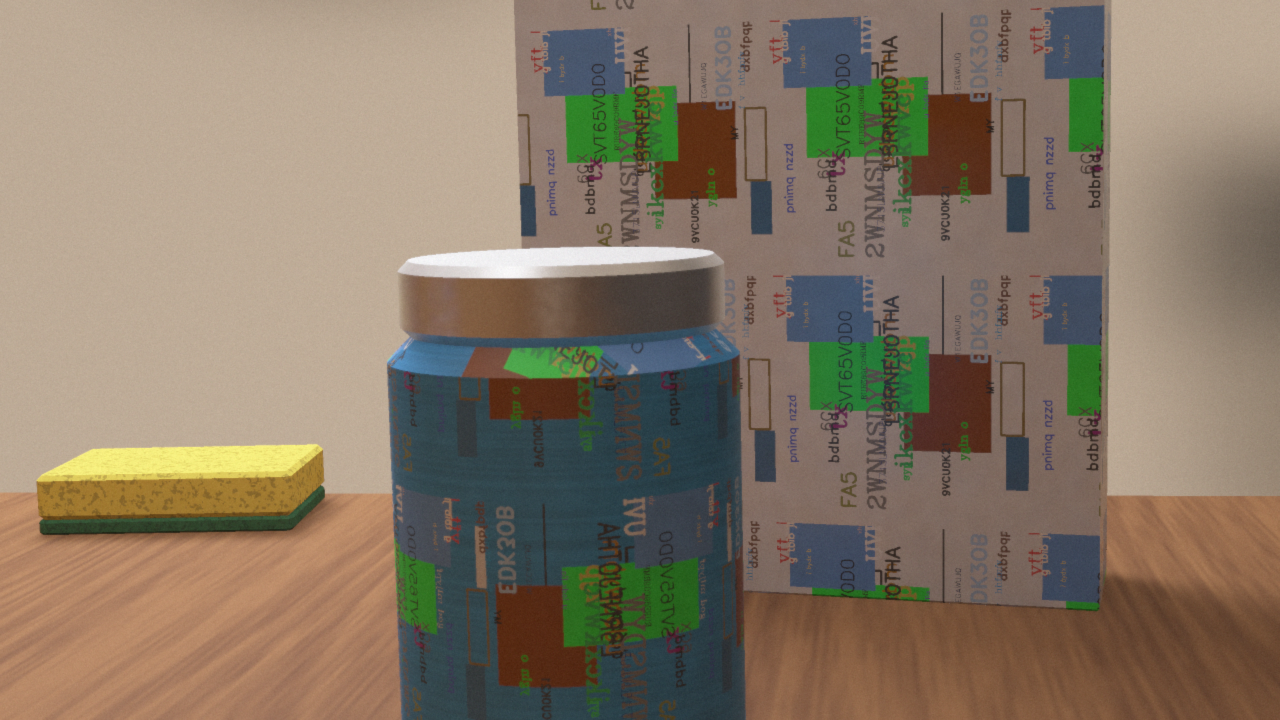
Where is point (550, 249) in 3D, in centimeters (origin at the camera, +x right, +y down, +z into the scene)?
(-1.9, -2.4, 37.0)

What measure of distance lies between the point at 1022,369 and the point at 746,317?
0.297ft

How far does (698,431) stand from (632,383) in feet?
0.06

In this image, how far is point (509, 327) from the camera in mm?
316

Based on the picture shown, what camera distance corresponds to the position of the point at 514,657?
1.053ft

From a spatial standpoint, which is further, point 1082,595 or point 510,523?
point 1082,595

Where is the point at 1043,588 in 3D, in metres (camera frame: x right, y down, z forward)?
(0.128, 0.073, 0.551)

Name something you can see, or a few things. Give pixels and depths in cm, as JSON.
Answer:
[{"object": "sponge", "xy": [182, 490], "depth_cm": 69.3}]

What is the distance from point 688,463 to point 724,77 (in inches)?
10.33

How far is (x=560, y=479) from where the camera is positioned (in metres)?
0.32

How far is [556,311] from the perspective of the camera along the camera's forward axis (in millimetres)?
315

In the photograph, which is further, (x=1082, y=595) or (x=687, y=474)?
(x=1082, y=595)

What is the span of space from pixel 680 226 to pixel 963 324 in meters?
0.10

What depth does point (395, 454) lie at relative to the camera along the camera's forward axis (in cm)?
33.8

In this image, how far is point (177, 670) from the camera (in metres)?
0.51

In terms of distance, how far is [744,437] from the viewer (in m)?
0.57

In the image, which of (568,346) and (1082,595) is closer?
(568,346)

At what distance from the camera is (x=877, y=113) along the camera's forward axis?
549mm
